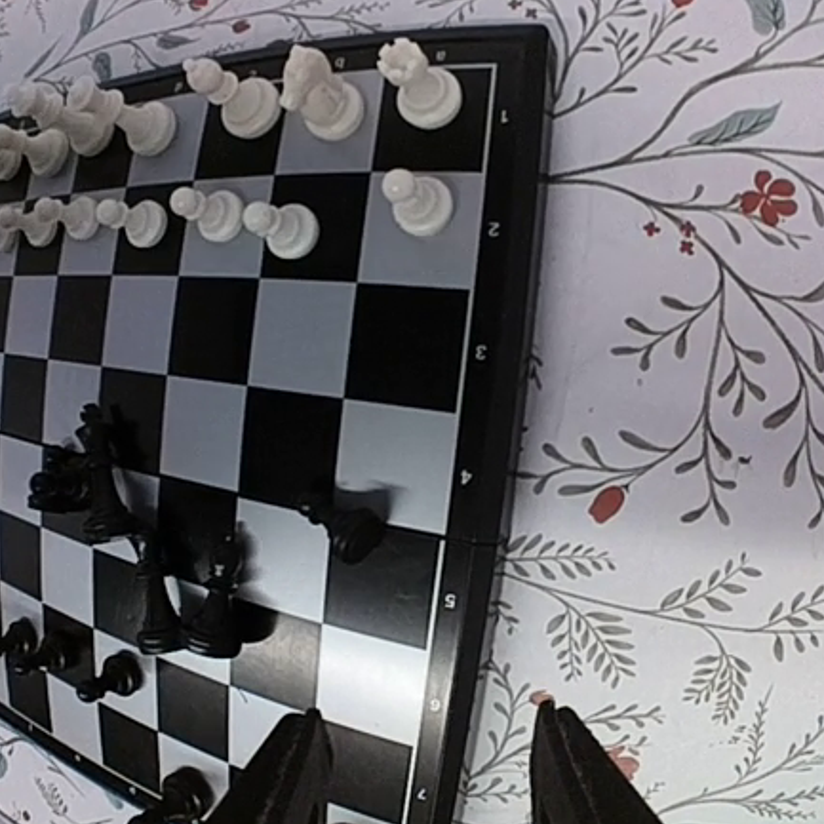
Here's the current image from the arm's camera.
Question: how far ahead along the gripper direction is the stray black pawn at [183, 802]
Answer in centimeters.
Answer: Something like 5 cm.

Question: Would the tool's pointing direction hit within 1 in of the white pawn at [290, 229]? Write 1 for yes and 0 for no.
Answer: 0

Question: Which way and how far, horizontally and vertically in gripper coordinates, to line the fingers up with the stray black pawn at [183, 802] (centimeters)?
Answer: In the end effector's frame, pointing the fingers straight at the stray black pawn at [183, 802] calls for a shift of 8 cm to the left and 12 cm down.

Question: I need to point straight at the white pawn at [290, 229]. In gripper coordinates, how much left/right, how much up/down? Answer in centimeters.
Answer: The sideways and vertical offset from the gripper's axis to the white pawn at [290, 229] is 4 cm to the left and 6 cm up.

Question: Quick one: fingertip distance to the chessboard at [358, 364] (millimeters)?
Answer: 103 mm in a straight line.

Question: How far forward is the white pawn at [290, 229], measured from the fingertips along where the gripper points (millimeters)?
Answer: About 113 mm.

